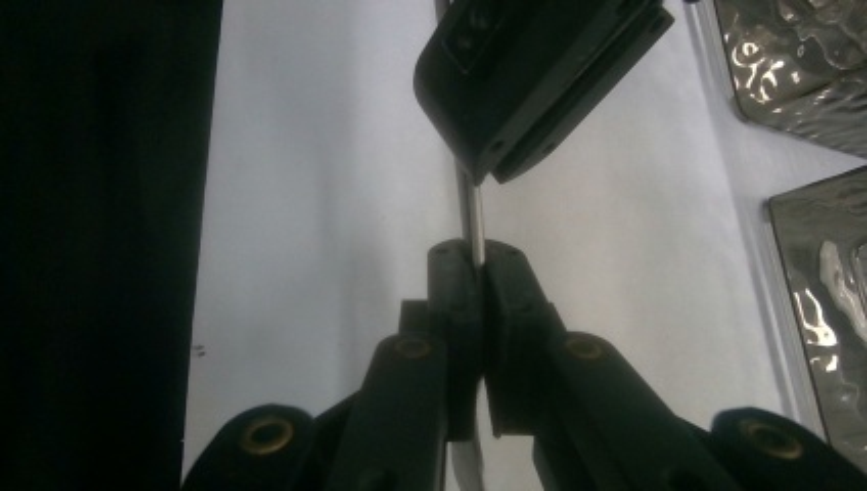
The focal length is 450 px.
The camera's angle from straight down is 29°.
